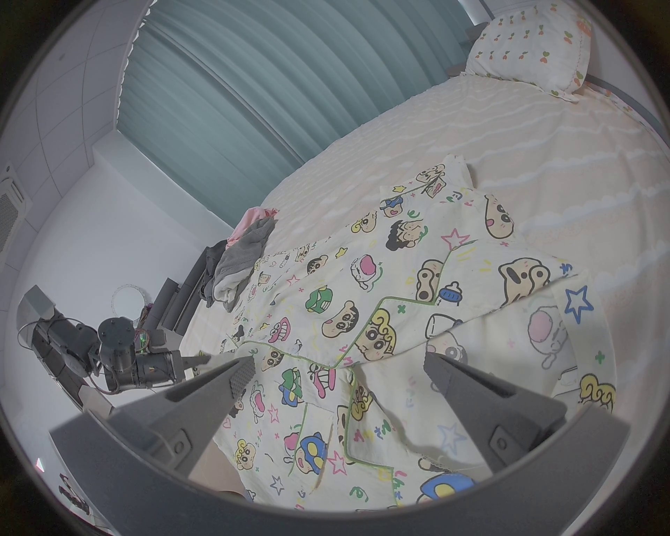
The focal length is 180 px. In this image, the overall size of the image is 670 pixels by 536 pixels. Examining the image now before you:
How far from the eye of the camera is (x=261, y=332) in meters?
0.299

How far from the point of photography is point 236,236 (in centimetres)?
74.7

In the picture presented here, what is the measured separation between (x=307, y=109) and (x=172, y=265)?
94.87 inches

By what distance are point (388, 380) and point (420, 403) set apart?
0.036 meters

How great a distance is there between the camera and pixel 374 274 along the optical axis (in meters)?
0.217

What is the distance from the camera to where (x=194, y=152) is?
1450 millimetres

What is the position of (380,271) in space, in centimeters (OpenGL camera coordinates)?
(5.5, -0.3, -21.4)

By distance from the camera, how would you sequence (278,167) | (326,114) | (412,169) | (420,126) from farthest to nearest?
1. (278,167)
2. (326,114)
3. (420,126)
4. (412,169)

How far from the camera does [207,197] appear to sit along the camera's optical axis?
2.010 meters

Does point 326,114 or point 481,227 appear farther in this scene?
point 326,114

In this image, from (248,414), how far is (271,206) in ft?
3.488

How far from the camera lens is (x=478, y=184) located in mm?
182

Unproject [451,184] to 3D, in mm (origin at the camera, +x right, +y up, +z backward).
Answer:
(133, 96, -173)

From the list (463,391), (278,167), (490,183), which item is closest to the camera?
(463,391)

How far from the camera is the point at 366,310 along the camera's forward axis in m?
0.196

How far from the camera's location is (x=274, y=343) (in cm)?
26.5

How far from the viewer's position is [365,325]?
157 millimetres

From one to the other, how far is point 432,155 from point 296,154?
1.494 meters

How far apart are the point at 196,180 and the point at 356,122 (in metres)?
2.004

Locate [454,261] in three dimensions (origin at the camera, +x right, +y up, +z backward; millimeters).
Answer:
(104, 6, -140)

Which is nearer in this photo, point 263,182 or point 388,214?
point 388,214

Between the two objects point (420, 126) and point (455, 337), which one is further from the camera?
point (420, 126)

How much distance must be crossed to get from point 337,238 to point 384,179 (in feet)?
0.537
